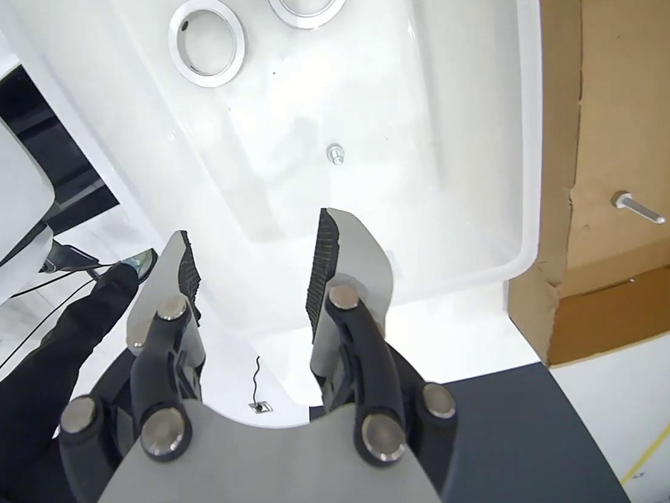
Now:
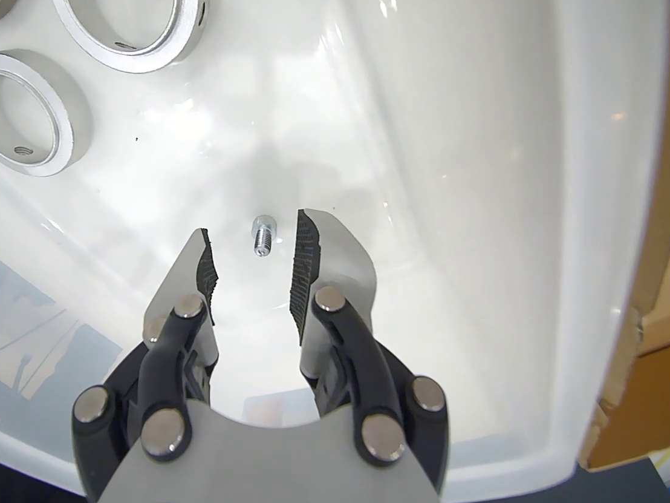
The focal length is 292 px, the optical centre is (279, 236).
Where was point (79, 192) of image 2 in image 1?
[215, 108]
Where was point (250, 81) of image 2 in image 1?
[355, 46]
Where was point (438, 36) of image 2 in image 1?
[462, 35]
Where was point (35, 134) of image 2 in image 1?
[202, 60]
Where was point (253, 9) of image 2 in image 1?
[367, 5]
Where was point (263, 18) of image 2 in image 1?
[372, 11]
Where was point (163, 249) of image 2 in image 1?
[259, 162]
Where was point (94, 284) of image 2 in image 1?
[191, 191]
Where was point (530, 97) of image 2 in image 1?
[509, 77]
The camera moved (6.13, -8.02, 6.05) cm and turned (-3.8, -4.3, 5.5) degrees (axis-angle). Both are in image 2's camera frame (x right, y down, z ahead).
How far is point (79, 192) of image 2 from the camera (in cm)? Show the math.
Match in image 1: (215, 108)
Lens distortion: small
Corrected for the turn = (215, 108) rotated by (3.8, 4.3, -5.5) degrees = (223, 92)
Disparity in x = 223 - 79 = 144 px
Pixels from centre = 223 - 279 = -56 px
Depth = (focal length * move right - pixels from centre * move ahead) / disparity = (292 * 6.13 - (-56) * 6.05) / 144 = (1789.96 - (-338.8)) / 144 = 2128.76 / 144 = 14.8 cm
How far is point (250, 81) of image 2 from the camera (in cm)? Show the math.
Match in image 1: (355, 46)
Lens distortion: small
Corrected for the turn = (355, 46) rotated by (3.8, 4.3, -5.5) degrees = (362, 5)
Disparity in x = 362 - 250 = 112 px
Pixels from centre = 362 - 279 = 83 px
Depth = (focal length * move right - pixels from centre * move ahead) / disparity = (292 * 6.13 - 83 * 6.05) / 112 = (1789.96 - 502.15) / 112 = 1287.81 / 112 = 11.5 cm
